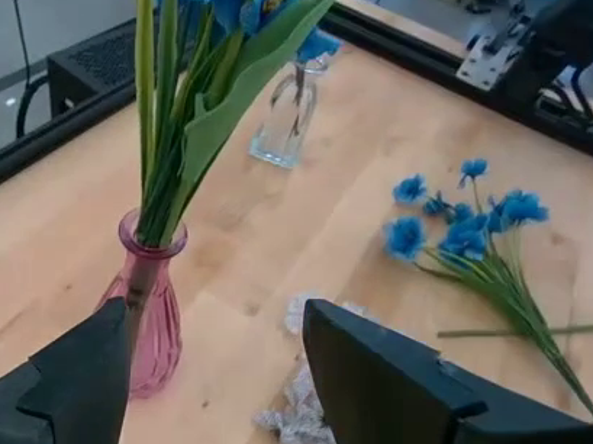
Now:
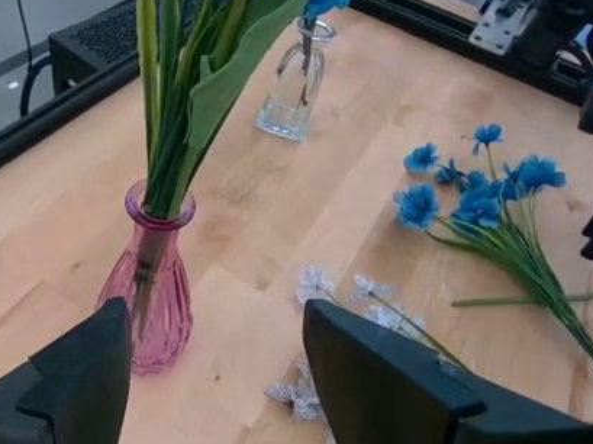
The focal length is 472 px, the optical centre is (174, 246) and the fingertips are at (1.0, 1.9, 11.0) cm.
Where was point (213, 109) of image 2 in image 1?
[207, 145]
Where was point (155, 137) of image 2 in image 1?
[150, 167]
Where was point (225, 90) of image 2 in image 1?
[218, 128]
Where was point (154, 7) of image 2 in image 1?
[152, 46]
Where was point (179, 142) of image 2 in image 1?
[172, 174]
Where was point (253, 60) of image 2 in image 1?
[245, 101]
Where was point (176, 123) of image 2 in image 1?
[170, 155]
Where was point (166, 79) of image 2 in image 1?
[161, 112]
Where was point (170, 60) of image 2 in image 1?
[166, 95]
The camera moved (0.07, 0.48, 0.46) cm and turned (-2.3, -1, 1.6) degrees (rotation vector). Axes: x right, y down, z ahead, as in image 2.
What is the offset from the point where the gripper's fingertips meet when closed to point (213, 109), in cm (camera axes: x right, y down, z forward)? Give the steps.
Match in image 1: (207, 145)
Lens distortion: small
Corrected for the turn = (207, 145) rotated by (2.3, 1, -1.6) degrees = (213, 124)
Disparity in y = 124 - 109 = 15 px
Pixels from centre = 124 - 246 = -122 px
Depth = (focal length * move down - pixels from centre * move ahead) / disparity = (472 * 0.48 - (-122) * 0.46) / 15 = (226.56 - (-56.12)) / 15 = 282.68 / 15 = 18.8 cm
Right of the camera = (x - centre x) * depth / focal length = (213 - 174) * 18.8 / 472 = 1.6 cm
Down from the camera = (y - centre y) * depth / focal length = (109 - 246) * 18.8 / 472 = -5.5 cm
From the fingertips = (right, down, depth) - fingertips = (1.6, -5.5, 18.8) - (1.0, 1.9, 11.0) = (0.6, -7.4, 7.8) cm
Between the fingers? no
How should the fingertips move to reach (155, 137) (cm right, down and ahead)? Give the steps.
Match in image 1: (150, 167)
Lens distortion: small, but there's too little parallax to triangulate reliably
Estimated depth ≈ 20.6 cm
Right of the camera = (x - centre x) * depth / focal length = (155 - 174) * 20.6 / 472 = -0.8 cm
Down from the camera = (y - centre y) * depth / focal length = (137 - 246) * 20.6 / 472 = -4.8 cm
From the fingertips = (right, down, depth) - fingertips = (-0.8, -4.8, 20.6) - (1.0, 1.9, 11.0) = (-1.8, -6.7, 9.6) cm
Between the fingers? no
